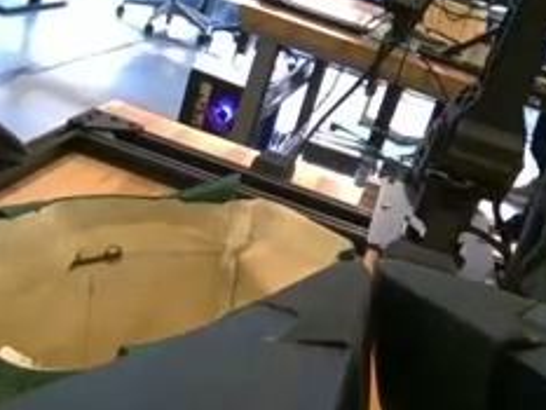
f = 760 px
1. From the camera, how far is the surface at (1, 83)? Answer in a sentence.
The distance from the camera to the surface at (1, 83) is 135.2 inches.
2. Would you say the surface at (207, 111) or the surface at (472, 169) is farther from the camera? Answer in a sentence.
Out of the surface at (207, 111) and the surface at (472, 169), the one further from the camera is the surface at (207, 111).
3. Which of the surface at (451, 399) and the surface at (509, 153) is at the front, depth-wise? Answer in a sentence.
Checking the surface at (451, 399) against the surface at (509, 153), the one with less depth is the surface at (451, 399).
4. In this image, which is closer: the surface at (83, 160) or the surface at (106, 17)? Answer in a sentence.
Looking at the surface at (83, 160) and the surface at (106, 17), what sits nearer the lens is the surface at (83, 160).
